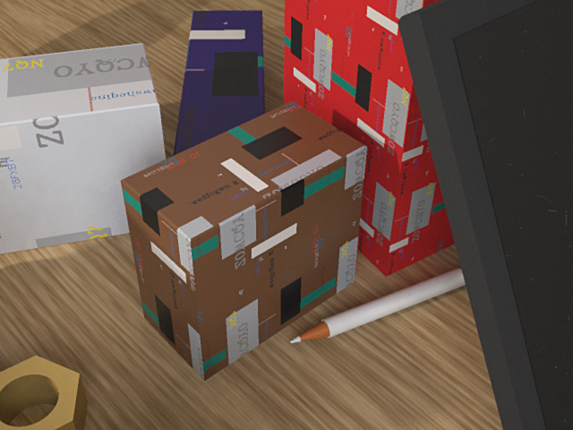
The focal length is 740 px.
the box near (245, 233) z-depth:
11 inches.
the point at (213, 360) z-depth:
13 inches.
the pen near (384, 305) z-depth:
14 inches.
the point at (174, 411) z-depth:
12 inches.
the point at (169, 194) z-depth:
11 inches.
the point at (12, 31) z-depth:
23 inches.
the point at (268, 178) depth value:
12 inches.
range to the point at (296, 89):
15 inches.
